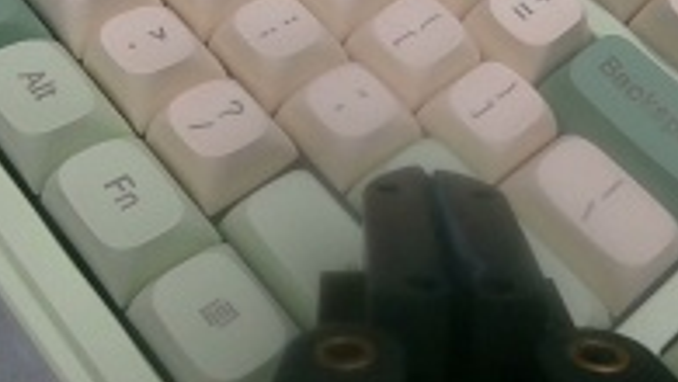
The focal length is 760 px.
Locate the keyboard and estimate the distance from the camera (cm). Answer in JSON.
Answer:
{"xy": [26, 255], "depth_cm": 11.1}

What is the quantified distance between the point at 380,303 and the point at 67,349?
5.3cm

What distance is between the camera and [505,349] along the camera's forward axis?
74 millimetres

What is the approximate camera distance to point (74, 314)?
0.352 ft

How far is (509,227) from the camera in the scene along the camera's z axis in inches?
3.41

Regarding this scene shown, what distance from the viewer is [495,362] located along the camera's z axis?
74 mm

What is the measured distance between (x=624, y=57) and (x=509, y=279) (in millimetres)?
66

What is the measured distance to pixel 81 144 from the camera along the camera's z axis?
115mm

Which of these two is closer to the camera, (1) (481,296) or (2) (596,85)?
(1) (481,296)

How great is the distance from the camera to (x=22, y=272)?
0.110 meters

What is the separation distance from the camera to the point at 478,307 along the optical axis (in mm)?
74

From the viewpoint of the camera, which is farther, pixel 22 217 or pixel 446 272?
pixel 22 217

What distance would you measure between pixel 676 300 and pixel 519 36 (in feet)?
0.165

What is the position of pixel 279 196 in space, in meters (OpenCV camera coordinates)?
(-0.008, 0.001, 0.111)

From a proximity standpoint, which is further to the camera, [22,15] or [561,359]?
[22,15]

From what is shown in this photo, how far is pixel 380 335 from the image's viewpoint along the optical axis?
7.2cm

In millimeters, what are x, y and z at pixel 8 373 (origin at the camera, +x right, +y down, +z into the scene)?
(-53, 30, 123)
